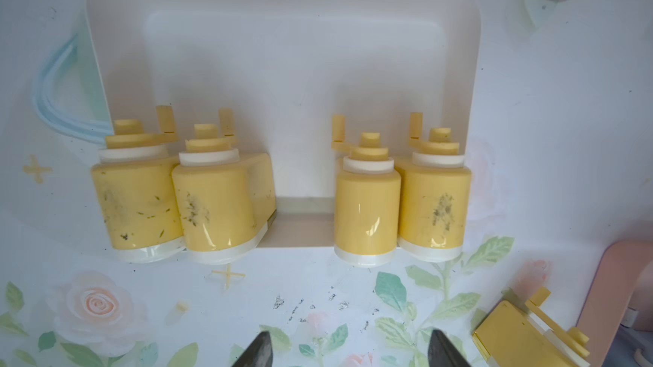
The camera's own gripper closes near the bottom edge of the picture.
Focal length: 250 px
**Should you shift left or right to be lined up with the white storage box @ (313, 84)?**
left

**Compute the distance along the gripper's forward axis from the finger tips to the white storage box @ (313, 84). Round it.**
18 centimetres

